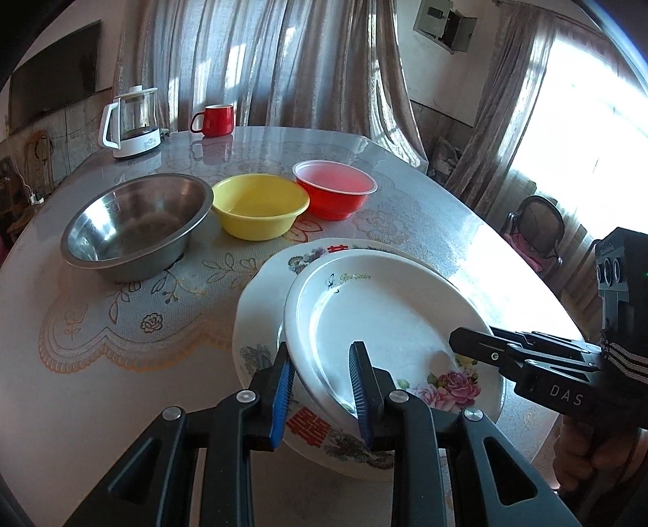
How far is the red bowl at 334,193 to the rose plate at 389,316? 167 millimetres
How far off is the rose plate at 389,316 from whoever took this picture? 169 millimetres
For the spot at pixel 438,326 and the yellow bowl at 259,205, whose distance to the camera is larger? the yellow bowl at 259,205
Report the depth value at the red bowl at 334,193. 273 millimetres
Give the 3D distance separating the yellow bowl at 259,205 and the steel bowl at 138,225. 158 millimetres
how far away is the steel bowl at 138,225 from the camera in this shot 226 millimetres
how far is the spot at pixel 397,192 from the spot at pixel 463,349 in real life 390 millimetres
